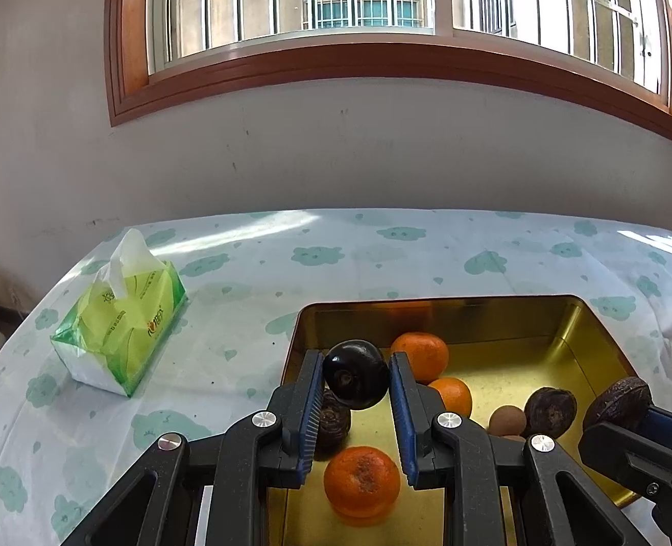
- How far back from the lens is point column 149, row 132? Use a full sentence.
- Judging by eye, point column 149, row 132 is 57.2 centimeters from the camera.
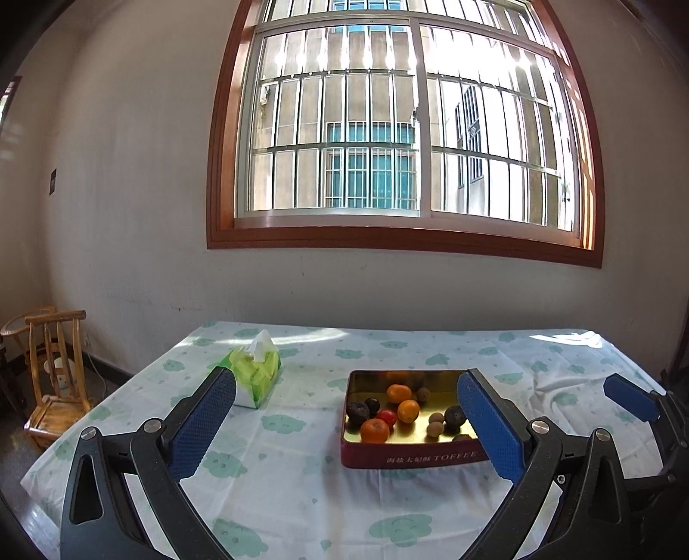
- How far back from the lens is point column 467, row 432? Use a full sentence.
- Judging by eye, point column 467, row 432 is 34.0 centimeters from the camera.
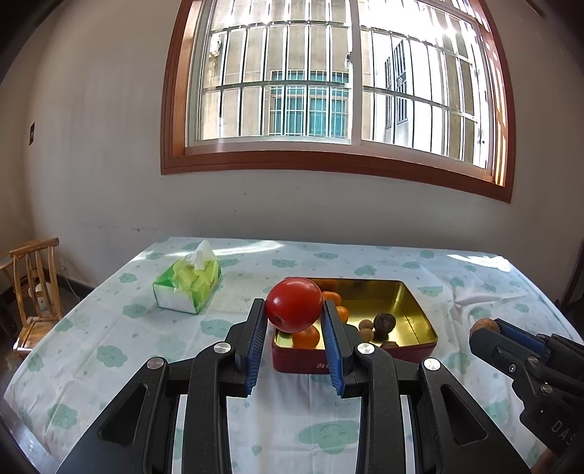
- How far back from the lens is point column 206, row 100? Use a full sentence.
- Judging by eye, point column 206, row 100 is 82.1 centimeters from the camera.
